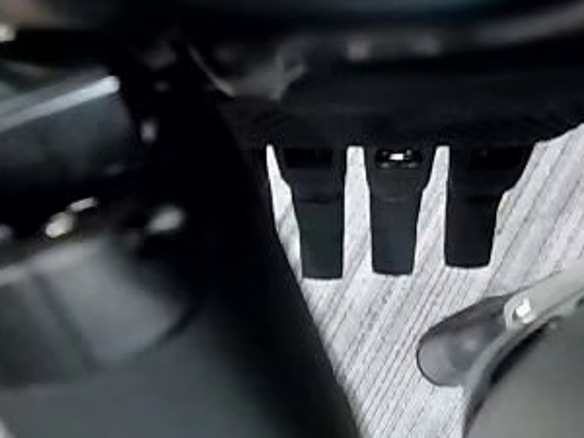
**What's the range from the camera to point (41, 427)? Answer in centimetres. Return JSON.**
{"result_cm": 5.1}

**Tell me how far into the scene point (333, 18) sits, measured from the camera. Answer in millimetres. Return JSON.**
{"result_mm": 56}

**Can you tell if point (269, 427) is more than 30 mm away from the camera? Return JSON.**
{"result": true}

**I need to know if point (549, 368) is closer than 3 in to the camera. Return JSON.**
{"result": false}

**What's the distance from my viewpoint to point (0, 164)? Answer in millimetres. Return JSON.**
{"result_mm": 54}

